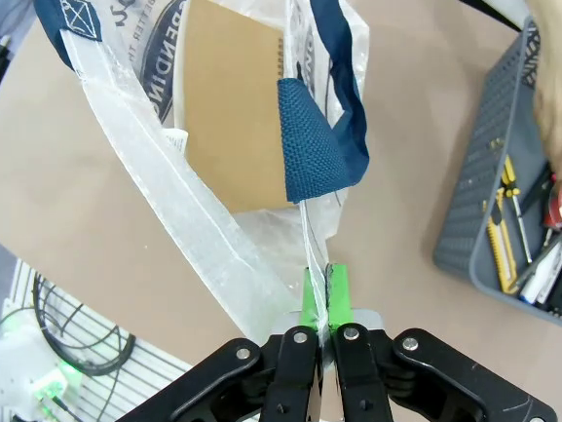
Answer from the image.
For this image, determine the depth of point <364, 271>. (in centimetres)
39.0 cm
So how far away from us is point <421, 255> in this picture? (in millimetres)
386 mm
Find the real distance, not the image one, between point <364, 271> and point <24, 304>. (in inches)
26.7 in
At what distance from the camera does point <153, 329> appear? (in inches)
16.3 in
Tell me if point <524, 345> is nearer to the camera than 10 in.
no
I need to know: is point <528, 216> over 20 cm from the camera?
yes
